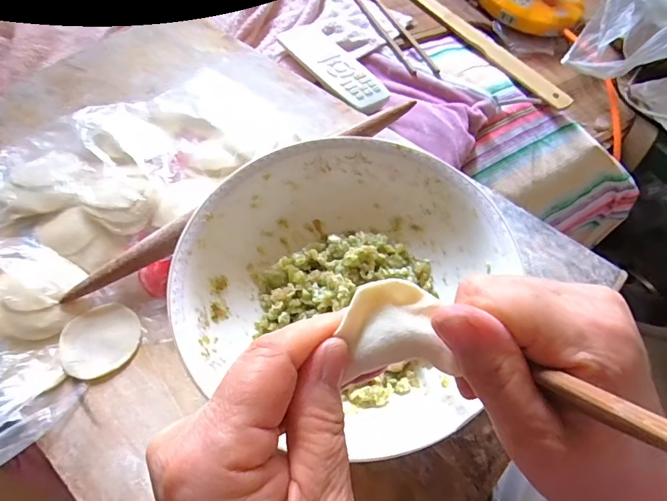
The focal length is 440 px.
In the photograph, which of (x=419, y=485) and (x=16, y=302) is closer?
(x=419, y=485)

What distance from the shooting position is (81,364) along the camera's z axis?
1.048ft

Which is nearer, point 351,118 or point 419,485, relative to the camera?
point 419,485

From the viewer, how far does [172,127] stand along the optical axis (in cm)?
42.7

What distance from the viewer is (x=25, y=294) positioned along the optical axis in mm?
327

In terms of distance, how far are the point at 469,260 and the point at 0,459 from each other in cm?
33.2

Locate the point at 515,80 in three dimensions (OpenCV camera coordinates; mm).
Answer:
(229, -214, 559)

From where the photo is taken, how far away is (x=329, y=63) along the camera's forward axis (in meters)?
0.50

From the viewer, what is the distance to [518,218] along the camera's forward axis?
389 millimetres

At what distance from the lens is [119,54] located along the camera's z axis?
513 millimetres

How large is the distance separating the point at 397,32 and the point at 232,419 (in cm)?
56.6

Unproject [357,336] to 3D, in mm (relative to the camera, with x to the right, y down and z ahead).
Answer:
(9, 32, 168)

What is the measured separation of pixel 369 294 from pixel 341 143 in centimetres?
20.1

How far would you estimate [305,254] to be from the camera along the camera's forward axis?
13.14 inches

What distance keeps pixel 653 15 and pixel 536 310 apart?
2.175 feet

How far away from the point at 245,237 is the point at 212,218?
0.03m

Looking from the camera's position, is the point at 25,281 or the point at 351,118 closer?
the point at 25,281

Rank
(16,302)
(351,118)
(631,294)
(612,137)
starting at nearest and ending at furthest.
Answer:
1. (16,302)
2. (351,118)
3. (612,137)
4. (631,294)

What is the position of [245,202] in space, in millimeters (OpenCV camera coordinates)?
(-66, -36, 331)

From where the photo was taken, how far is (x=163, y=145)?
0.40 metres

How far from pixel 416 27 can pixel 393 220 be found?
1.240 ft

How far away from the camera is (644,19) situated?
0.59 m

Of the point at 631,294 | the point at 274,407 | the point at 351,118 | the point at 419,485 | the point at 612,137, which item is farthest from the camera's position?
the point at 631,294
